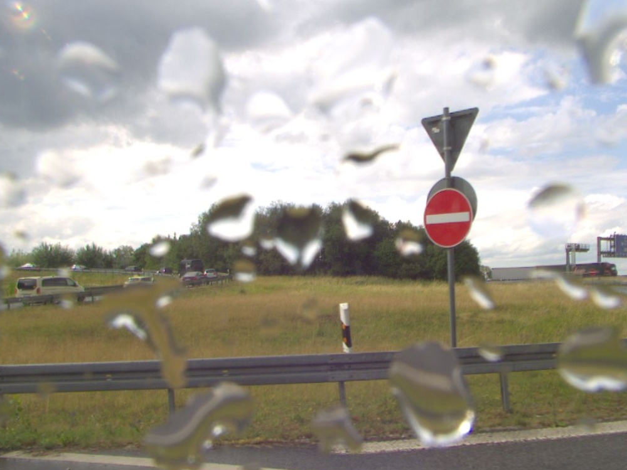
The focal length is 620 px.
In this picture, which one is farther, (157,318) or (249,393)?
(157,318)

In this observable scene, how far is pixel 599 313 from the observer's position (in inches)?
1115

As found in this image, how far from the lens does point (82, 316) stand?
29.2 metres

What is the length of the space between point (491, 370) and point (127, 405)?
536 cm

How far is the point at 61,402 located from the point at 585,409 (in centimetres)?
776

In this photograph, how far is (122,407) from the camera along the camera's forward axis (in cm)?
905

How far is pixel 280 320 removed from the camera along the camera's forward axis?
1206 inches

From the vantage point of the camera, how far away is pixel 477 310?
31.8 m

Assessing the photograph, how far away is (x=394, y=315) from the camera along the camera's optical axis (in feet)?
102

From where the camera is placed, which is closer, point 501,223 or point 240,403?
point 501,223

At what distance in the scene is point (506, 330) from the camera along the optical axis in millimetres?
25691

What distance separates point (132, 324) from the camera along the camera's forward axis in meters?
29.2

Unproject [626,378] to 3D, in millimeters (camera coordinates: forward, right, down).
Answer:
(9957, 5102, 2249)

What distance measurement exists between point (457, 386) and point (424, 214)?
3.20 meters

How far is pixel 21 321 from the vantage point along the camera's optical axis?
2839cm

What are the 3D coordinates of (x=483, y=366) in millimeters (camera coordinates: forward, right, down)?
(7367, 2056, 1534)

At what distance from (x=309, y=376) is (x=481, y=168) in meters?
3.35

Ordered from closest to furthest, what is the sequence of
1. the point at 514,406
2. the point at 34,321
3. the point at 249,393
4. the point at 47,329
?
the point at 514,406 < the point at 249,393 < the point at 47,329 < the point at 34,321

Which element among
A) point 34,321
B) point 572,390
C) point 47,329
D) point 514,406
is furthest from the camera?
point 34,321

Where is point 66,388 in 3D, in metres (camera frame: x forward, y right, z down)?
(6.78, -2.78, 1.66)

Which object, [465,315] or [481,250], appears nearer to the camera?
[481,250]

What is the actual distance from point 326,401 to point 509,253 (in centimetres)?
331

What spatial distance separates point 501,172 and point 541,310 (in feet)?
84.3
